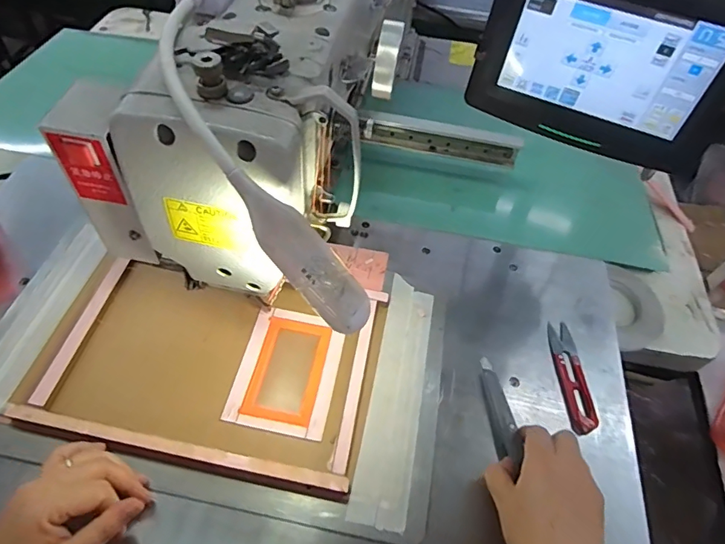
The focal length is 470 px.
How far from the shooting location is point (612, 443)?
1.445 feet

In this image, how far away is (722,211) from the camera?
112.4 centimetres

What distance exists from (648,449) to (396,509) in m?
0.692

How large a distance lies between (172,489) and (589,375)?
0.408 metres

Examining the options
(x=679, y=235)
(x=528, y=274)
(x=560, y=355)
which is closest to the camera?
(x=560, y=355)

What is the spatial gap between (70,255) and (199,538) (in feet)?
1.101

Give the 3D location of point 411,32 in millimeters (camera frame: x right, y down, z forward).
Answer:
(92, -449, 890)

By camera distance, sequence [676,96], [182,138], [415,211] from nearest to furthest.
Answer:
[182,138] < [676,96] < [415,211]

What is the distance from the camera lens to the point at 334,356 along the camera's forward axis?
1.522 feet

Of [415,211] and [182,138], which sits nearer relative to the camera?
[182,138]

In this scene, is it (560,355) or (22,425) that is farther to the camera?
(560,355)

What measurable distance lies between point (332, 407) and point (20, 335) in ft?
1.042

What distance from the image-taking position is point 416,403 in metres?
0.442

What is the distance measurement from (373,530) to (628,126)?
0.399 meters

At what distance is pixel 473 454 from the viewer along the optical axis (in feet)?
1.367

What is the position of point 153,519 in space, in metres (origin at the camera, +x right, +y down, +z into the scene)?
(-0.167, 0.197, 0.370)

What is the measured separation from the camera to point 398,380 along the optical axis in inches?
17.84

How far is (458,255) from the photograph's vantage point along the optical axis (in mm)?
559

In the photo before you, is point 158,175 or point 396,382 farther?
point 396,382

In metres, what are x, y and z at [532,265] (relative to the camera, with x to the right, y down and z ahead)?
(0.203, -0.007, 0.564)

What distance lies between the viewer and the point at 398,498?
391 mm

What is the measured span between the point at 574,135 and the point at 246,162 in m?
0.311

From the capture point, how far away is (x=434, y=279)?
1.751 ft
